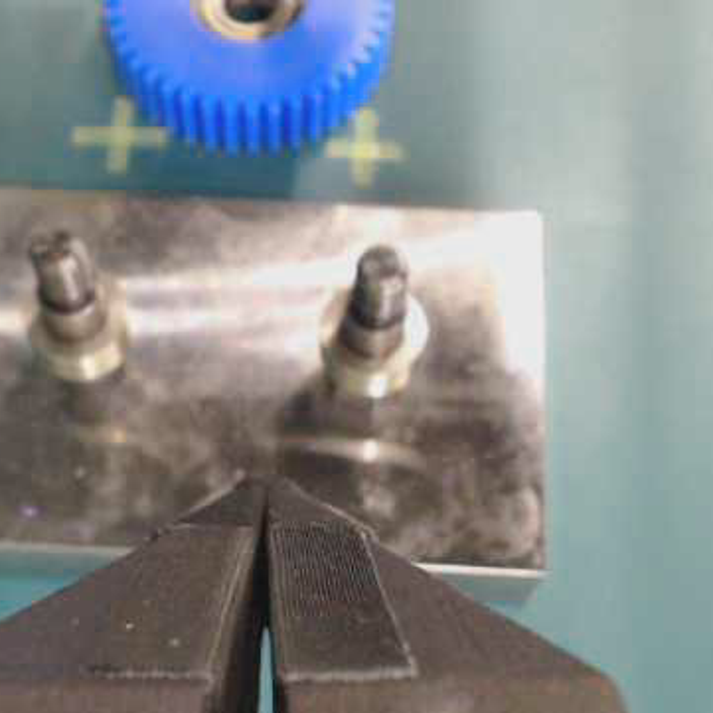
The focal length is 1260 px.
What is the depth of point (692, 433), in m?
0.32
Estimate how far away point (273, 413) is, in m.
0.30
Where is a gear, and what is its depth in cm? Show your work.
Position in the image: (239, 74)
Edge pixels: (119, 76), (382, 76)
Size in pixels = 382 - 119 = 263 px
Physical size ≈ 7.3 cm
Depth = focal length · physical size / size in pixels = 1260 · 7.3 / 263 = 35.0 cm
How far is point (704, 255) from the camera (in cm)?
34.1
